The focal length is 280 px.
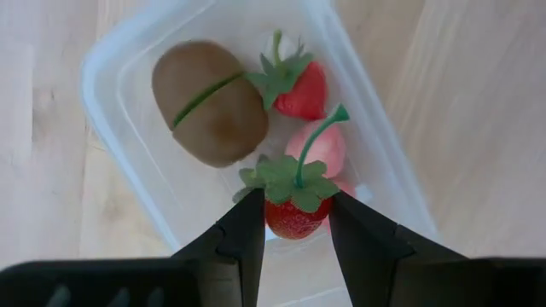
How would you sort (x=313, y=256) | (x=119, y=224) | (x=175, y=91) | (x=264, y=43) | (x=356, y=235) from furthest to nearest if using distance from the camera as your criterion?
(x=119, y=224), (x=313, y=256), (x=264, y=43), (x=175, y=91), (x=356, y=235)

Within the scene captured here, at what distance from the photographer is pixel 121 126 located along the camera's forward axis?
0.191 meters

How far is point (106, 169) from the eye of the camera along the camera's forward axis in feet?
0.664

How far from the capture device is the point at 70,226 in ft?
0.730

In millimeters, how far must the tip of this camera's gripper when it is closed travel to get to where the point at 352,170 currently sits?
70

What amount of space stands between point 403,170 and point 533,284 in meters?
0.135

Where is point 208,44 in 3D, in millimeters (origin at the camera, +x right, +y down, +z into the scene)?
(-33, -55, 135)

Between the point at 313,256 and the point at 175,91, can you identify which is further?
the point at 313,256

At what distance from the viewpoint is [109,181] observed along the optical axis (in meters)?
0.204

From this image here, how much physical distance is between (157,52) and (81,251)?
0.177m

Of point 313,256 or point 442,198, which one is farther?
point 313,256

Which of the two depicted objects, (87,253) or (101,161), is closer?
(101,161)

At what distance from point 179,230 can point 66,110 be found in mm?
118

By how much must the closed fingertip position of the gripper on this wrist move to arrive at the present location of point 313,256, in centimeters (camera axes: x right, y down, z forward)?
(1.6, 4.9, 7.8)

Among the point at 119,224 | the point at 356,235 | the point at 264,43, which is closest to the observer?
the point at 356,235

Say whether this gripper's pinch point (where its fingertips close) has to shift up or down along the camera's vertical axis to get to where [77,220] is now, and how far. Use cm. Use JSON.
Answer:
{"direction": "down", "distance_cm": 3.3}

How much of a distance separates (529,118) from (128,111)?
0.784ft

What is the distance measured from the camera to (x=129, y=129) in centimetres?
19.1

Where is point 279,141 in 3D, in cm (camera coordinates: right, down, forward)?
(0.3, -0.9, 17.0)

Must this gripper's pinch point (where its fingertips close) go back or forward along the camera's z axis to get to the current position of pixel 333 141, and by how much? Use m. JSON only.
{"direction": "forward", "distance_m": 0.030}

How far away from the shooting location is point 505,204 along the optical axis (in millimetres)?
157

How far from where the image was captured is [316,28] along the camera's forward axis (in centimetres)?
15.3

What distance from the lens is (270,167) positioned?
0.106 m

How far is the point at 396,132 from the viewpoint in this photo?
0.521 feet

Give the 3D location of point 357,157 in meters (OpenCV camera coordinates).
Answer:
(0.049, 0.001, 0.166)

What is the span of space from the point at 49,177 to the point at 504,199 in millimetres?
314
